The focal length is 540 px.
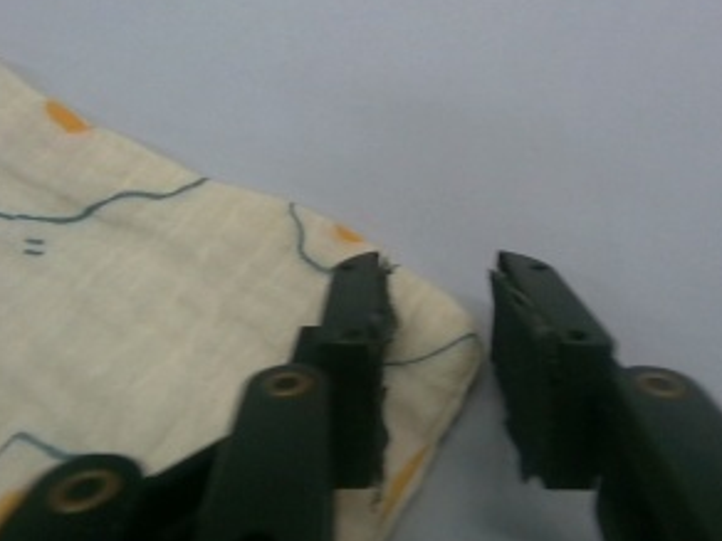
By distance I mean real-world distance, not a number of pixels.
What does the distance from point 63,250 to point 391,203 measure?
7.3 centimetres

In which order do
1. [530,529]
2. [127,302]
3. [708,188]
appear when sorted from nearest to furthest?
1. [530,529]
2. [127,302]
3. [708,188]

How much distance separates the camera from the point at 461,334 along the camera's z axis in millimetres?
98

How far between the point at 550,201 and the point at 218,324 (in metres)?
0.08

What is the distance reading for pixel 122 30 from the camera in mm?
174

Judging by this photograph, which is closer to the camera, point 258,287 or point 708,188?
point 258,287

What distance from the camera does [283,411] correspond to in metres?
0.07

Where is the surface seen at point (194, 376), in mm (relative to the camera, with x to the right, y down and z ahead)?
(-29, 19, 96)

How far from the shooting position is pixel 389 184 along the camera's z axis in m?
0.14

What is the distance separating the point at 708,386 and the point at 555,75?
92 mm

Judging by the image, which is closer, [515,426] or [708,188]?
[515,426]

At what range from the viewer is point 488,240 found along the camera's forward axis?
125 millimetres

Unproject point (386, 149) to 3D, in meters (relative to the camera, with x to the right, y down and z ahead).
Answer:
(0.007, -0.032, 0.141)

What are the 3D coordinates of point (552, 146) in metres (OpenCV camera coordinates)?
(0.050, -0.032, 0.137)

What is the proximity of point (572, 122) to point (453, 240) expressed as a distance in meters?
0.05

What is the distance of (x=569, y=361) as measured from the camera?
7.1 cm

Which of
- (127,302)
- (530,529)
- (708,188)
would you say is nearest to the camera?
(530,529)

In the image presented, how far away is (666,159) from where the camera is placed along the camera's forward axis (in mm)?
132

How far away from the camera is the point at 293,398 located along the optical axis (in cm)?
6.9

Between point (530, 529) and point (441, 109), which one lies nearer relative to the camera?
point (530, 529)

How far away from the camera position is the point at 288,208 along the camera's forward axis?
119 millimetres

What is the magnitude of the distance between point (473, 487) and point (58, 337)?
0.08m

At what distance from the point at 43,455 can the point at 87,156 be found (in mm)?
75
